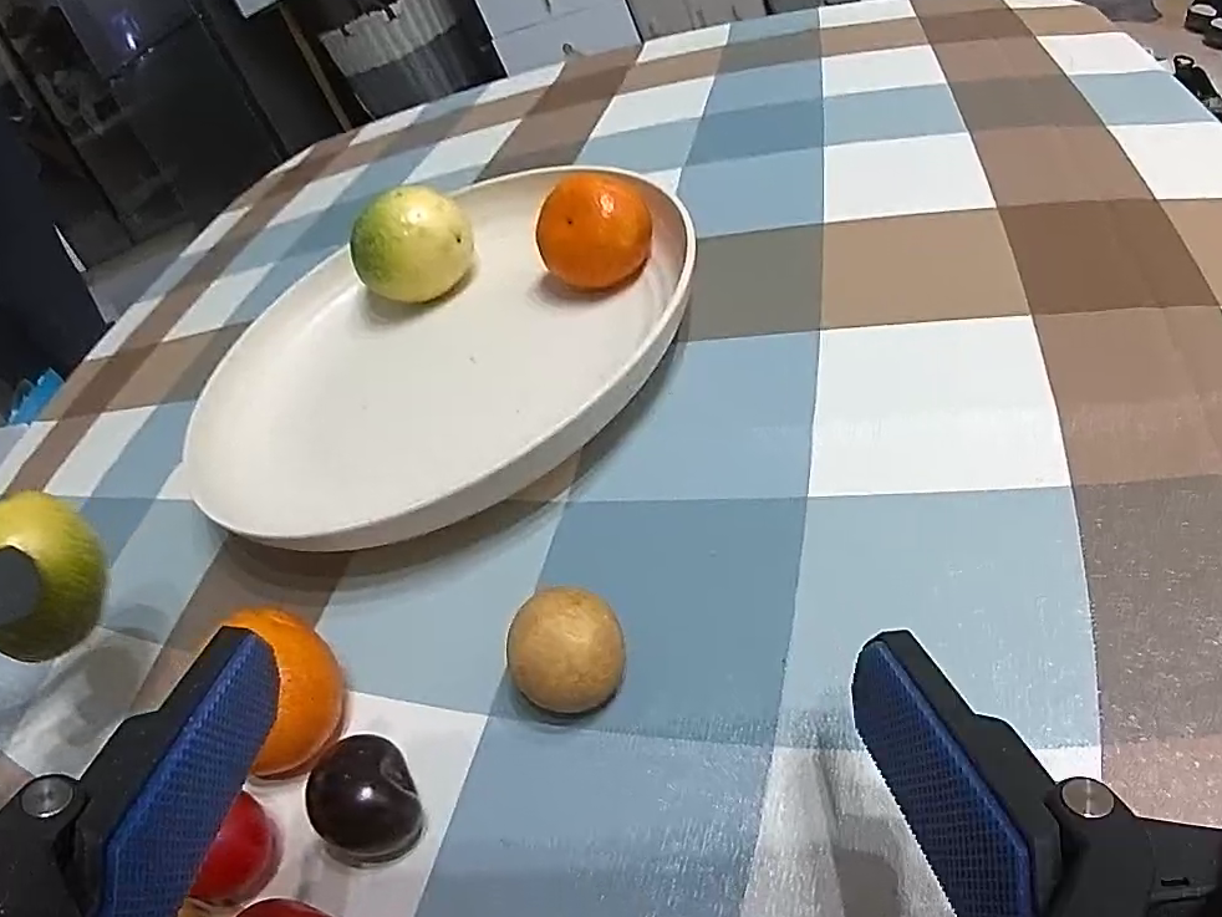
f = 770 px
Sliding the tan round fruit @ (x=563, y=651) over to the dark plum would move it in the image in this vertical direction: down.
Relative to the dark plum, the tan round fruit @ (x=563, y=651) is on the right in the image.
